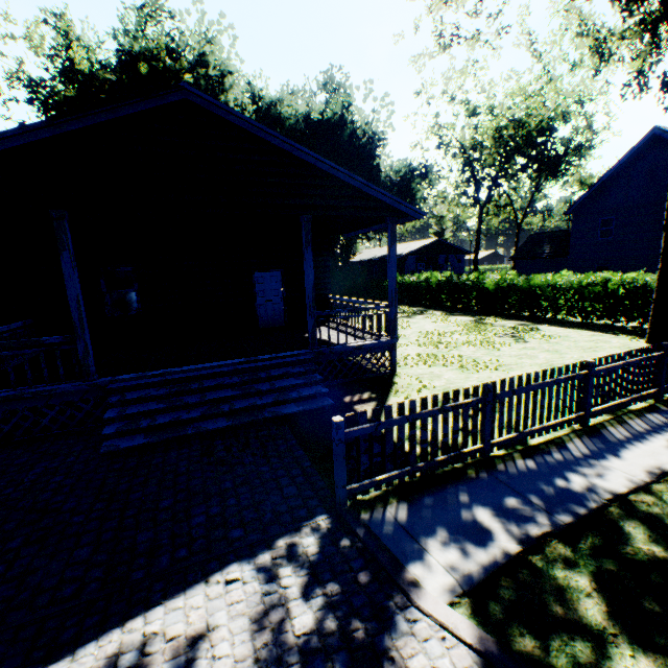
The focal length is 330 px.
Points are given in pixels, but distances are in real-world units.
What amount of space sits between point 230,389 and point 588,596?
6584 millimetres

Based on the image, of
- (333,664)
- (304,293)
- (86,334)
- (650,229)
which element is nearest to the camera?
(333,664)

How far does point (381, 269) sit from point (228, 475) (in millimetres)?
46406

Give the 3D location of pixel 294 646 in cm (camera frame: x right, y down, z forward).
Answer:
(-33, 260, 278)

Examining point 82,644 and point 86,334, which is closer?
point 82,644

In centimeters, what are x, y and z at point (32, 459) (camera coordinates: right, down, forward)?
(-546, 228, 605)

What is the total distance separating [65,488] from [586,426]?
891 centimetres

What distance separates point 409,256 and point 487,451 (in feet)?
135

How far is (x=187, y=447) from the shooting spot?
6.23 m

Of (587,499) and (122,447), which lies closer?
(587,499)

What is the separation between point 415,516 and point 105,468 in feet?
16.8

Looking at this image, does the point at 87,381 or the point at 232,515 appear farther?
the point at 87,381

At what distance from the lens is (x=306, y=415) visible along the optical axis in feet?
23.7

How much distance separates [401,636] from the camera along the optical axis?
111 inches

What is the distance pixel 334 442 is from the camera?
4.20 metres

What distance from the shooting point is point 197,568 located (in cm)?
363

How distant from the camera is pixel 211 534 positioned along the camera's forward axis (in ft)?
13.4

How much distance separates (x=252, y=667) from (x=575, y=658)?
251 centimetres

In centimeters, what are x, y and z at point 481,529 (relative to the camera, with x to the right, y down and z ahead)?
(170, 226, 385)

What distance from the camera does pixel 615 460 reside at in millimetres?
5039

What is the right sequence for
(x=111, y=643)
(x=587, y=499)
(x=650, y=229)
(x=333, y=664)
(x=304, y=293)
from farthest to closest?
(x=650, y=229), (x=304, y=293), (x=587, y=499), (x=111, y=643), (x=333, y=664)

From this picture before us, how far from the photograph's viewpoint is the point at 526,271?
1248 inches

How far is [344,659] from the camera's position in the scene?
2.67 meters
